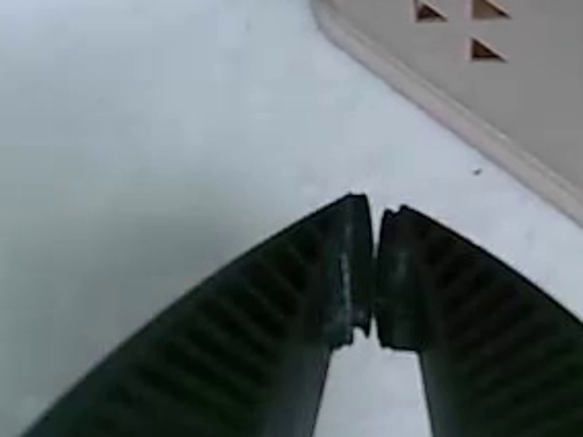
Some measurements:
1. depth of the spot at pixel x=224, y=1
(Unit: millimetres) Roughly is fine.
251 mm
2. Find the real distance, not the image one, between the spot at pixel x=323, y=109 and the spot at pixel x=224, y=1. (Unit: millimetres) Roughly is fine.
45 mm
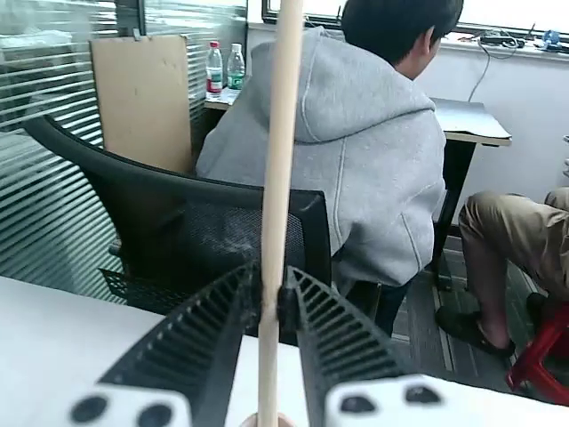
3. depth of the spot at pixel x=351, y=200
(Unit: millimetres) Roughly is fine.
626 mm
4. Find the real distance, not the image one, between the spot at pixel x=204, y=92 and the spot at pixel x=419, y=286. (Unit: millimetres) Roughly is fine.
1103 mm
